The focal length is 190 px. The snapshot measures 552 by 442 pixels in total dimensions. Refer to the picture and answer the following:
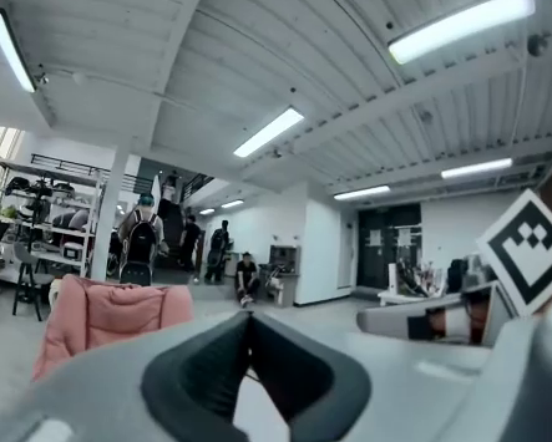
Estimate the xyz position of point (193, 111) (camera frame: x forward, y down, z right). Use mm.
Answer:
(1919, -1331, -943)

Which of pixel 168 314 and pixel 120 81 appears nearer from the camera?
pixel 168 314

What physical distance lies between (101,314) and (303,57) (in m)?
2.329

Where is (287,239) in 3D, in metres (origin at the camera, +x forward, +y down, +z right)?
(4.120, 0.406, 0.248)

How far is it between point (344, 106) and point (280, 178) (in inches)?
91.68

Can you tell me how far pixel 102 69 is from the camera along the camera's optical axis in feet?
3.764

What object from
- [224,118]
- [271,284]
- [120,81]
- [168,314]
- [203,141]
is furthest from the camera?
[271,284]

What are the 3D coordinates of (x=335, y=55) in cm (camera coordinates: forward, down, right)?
(137.4, -147.5, 59.7)

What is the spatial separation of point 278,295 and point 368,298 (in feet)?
8.252

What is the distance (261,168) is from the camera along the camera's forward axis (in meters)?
3.355

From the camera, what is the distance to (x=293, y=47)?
1.323m

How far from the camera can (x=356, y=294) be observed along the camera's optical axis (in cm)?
482.0

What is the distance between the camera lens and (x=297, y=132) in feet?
8.464

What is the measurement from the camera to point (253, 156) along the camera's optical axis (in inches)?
128.95

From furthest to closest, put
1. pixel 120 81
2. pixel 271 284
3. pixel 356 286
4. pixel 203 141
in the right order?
1. pixel 356 286
2. pixel 271 284
3. pixel 203 141
4. pixel 120 81

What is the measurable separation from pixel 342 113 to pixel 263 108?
0.968 metres

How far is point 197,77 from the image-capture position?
1.574 meters

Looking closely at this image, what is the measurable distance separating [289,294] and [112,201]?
3.636 m

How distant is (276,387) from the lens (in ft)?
0.268

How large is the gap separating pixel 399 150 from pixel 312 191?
1.911 m

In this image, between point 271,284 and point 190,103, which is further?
point 271,284

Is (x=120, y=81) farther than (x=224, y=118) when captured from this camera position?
No

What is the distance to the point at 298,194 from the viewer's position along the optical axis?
4.171 meters
